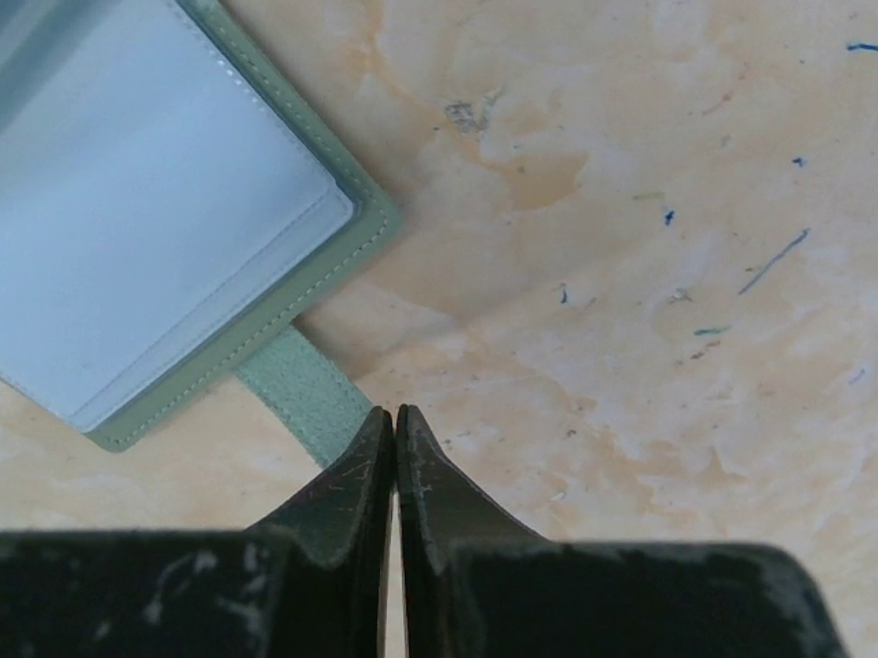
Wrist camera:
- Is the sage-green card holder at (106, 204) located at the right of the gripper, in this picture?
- no
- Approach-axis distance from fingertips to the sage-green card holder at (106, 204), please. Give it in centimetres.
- 2.5 centimetres
